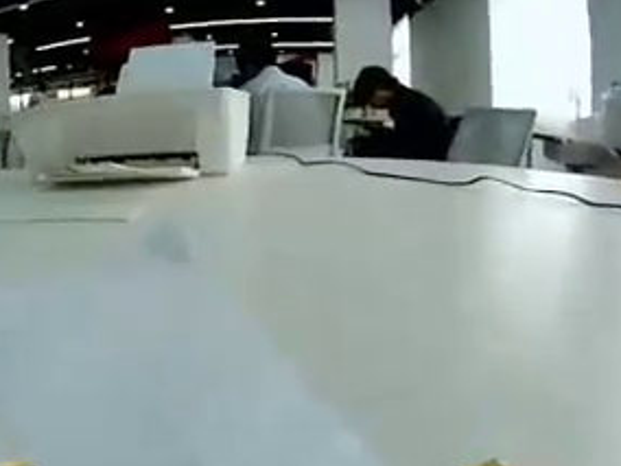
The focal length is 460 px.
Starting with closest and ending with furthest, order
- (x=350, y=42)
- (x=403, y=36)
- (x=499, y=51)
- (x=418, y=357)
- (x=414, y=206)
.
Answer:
(x=418, y=357) < (x=414, y=206) < (x=499, y=51) < (x=350, y=42) < (x=403, y=36)

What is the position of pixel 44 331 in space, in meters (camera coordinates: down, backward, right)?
(0.052, -0.215, -0.142)

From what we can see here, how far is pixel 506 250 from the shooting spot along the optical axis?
1.215 ft

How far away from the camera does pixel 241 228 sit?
1.391 ft

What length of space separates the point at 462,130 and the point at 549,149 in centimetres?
111.3

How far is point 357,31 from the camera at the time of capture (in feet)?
16.713

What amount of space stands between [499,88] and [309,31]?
2.817 meters

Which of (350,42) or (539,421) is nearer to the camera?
(539,421)

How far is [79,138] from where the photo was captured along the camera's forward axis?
2.407 ft

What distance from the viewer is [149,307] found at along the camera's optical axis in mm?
252

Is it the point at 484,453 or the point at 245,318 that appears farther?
the point at 245,318

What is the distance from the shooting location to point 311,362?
199 millimetres

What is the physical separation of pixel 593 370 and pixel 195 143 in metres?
0.701

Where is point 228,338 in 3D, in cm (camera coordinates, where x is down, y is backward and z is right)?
(5.1, -21.9, -4.0)

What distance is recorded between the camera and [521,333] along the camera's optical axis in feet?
0.738

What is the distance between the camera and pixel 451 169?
0.880 meters

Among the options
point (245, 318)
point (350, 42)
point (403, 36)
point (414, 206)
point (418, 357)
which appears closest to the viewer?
point (418, 357)

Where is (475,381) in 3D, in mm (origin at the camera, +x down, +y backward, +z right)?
(62, -183, 73)

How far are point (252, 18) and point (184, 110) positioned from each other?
215.08 inches

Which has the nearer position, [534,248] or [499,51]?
[534,248]

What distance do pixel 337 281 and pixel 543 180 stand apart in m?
0.709

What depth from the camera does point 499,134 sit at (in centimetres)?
144.3

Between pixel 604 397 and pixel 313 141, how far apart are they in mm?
2016
